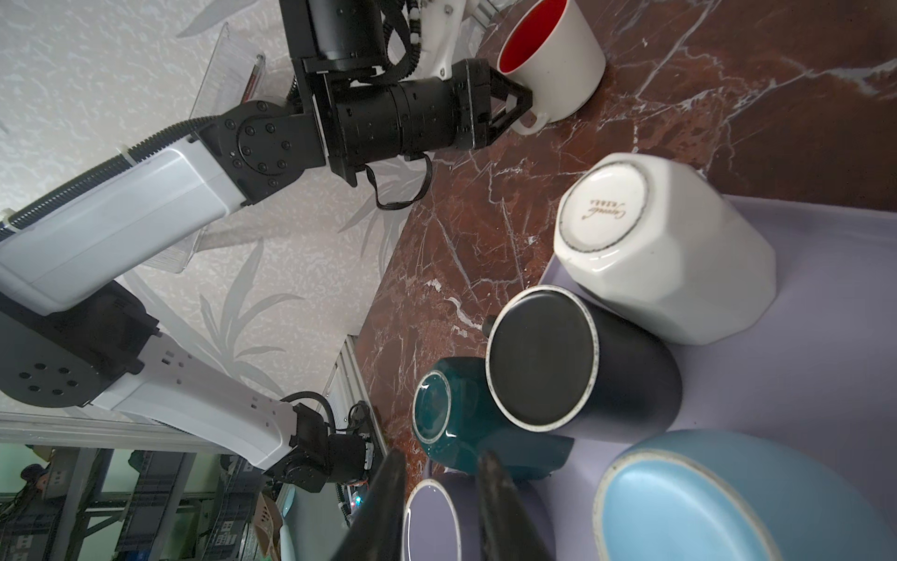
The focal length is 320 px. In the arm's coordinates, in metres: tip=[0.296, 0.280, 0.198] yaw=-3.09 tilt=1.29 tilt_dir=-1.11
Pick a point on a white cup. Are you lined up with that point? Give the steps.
White cup: pixel (552, 59)
Going straight down, the gripper lands at: (689, 486)
Error right in the image ≈ 0.046 m, ignoring height (the point only appears left of the landing spot because of the viewpoint)
Error up in the image ≈ 0.323 m
Image right, in the arm's axes = (cos(yaw), sin(yaw)) = (cos(-3.09), sin(-3.09)) = (-0.999, -0.052)
Image up, in the arm's axes = (-sin(yaw), cos(yaw)) = (0.052, -0.999)
Move = error right * image right + error up * image up = 0.046 * (-0.999, -0.052) + 0.323 * (0.052, -0.999) = (-0.029, -0.325) m
Target = tip + move = (0.296, 0.280) + (-0.029, -0.325) = (0.267, -0.045) m
Distance to move = sqrt((-0.029)^2 + (-0.325)^2) = 0.326 m
Lined up (within 0.02 m)? 0.326 >= 0.02, so no
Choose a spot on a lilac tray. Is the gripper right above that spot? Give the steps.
Lilac tray: pixel (795, 382)
Going straight down, the gripper lands at: (689, 486)
Error right in the image ≈ 0.066 m
Error up in the image ≈ 0.040 m
Image right, in the arm's axes = (cos(yaw), sin(yaw)) = (cos(-3.09), sin(-3.09)) = (-0.999, -0.052)
Image up, in the arm's axes = (-sin(yaw), cos(yaw)) = (0.052, -0.999)
Move = error right * image right + error up * image up = 0.066 * (-0.999, -0.052) + 0.040 * (0.052, -0.999) = (-0.064, -0.043) m
Target = tip + move = (0.296, 0.280) + (-0.064, -0.043) = (0.232, 0.237) m
Distance to move = sqrt((-0.064)^2 + (-0.043)^2) = 0.077 m
Lined up (within 0.02 m)? 0.077 >= 0.02, so no
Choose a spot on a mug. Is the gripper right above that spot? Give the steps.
Mug: pixel (580, 372)
Going straight down, the gripper lands at: (689, 486)
Error right in the image ≈ 0.004 m
Error up in the image ≈ 0.043 m
Image right, in the arm's axes = (cos(yaw), sin(yaw)) = (cos(-3.09), sin(-3.09)) = (-0.999, -0.052)
Image up, in the arm's axes = (-sin(yaw), cos(yaw)) = (0.052, -0.999)
Move = error right * image right + error up * image up = 0.004 * (-0.999, -0.052) + 0.043 * (0.052, -0.999) = (-0.002, -0.043) m
Target = tip + move = (0.296, 0.280) + (-0.002, -0.043) = (0.294, 0.237) m
Distance to move = sqrt((-0.002)^2 + (-0.043)^2) = 0.043 m
Lined up (within 0.02 m)? 0.043 >= 0.02, so no
